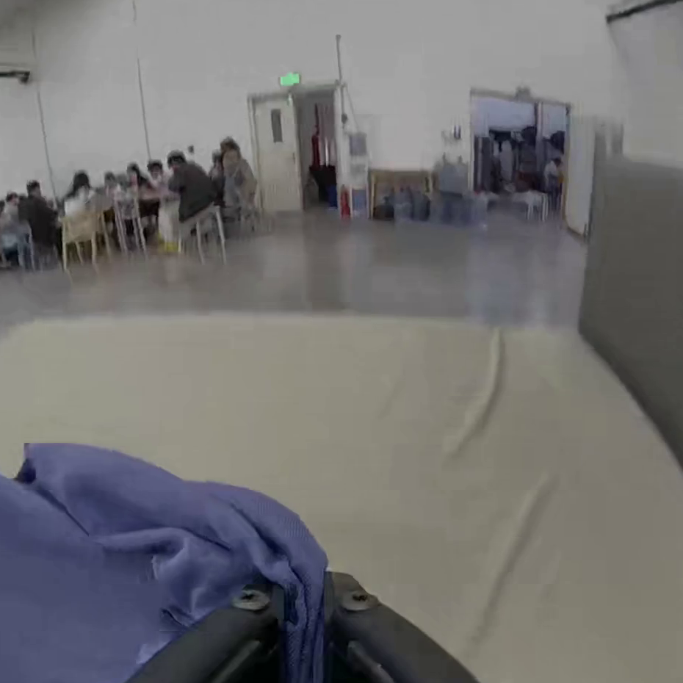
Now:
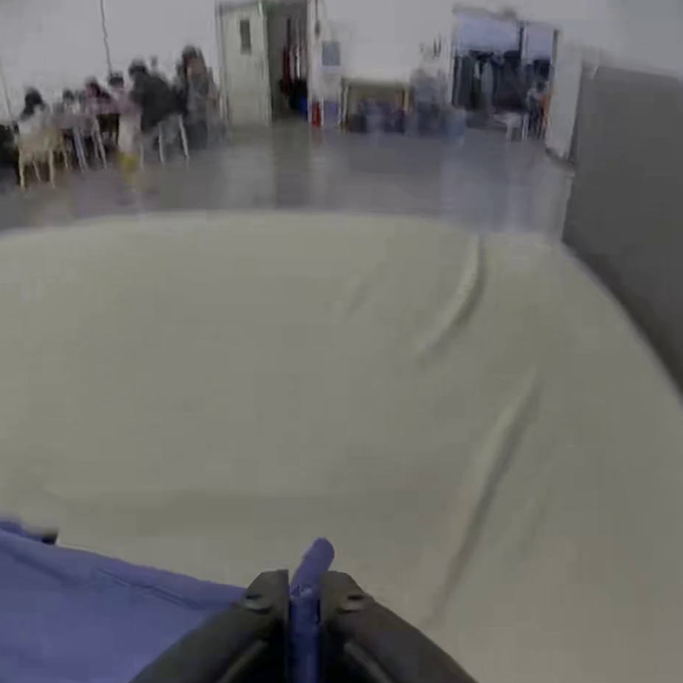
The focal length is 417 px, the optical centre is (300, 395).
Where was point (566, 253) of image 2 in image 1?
[582, 344]
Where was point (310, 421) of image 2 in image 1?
[349, 515]
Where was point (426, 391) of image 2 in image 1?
[451, 486]
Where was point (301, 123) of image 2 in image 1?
[331, 212]
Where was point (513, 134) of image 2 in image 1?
[534, 213]
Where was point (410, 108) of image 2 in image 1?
[434, 194]
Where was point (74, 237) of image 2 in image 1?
[125, 329]
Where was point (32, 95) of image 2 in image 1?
[79, 178]
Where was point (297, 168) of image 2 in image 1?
[328, 257]
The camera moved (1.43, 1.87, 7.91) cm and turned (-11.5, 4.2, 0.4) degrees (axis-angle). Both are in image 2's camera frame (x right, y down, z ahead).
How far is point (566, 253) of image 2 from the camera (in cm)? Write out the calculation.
In image 1: (582, 344)
Lens distortion: too large to triangulate
Depth ≈ 88.9 cm
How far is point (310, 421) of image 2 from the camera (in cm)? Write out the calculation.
In image 1: (349, 515)
Lens distortion: small
With the camera's turn undone = (349, 515) rotated by (11.5, -4.2, -0.4) degrees = (317, 428)
Shift in x = 317 - 310 = 7 px, too small to triangulate
Depth ≈ 51.8 cm
